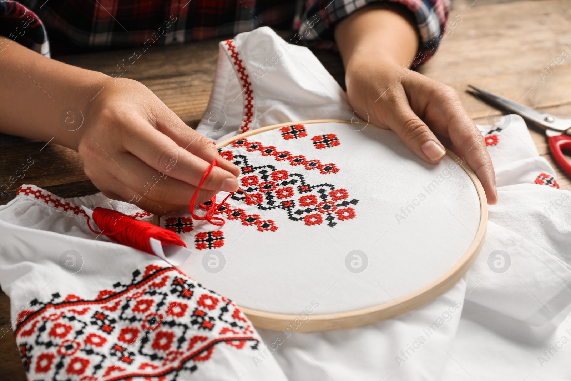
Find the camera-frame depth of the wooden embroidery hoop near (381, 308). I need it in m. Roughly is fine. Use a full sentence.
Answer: The wooden embroidery hoop near (381, 308) is at a depth of 0.36 m.
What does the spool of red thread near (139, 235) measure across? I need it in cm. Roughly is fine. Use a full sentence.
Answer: The physical width of the spool of red thread near (139, 235) comes out to 2 cm.
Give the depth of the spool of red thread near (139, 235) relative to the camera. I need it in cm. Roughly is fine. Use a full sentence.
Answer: The distance from the camera to the spool of red thread near (139, 235) is 38 cm.
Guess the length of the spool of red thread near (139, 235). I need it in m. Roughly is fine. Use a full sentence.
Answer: At full length, the spool of red thread near (139, 235) measures close to 0.07 m.
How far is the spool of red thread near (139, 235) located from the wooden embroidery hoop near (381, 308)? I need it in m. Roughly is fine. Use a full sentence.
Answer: The segment joining the spool of red thread near (139, 235) and the wooden embroidery hoop near (381, 308) has a length of 0.16 m.
